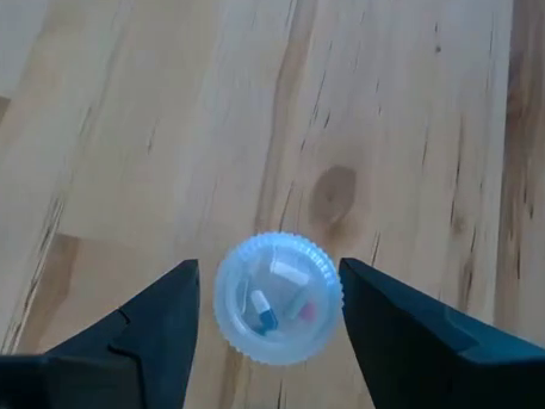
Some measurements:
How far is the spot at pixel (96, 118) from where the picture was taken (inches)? 7 in
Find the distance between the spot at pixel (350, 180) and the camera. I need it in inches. 6 in
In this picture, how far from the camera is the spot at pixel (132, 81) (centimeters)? 17 cm
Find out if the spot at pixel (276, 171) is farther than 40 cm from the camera no
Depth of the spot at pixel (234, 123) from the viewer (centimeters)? 17 cm
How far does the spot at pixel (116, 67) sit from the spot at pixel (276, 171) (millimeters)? 91 mm
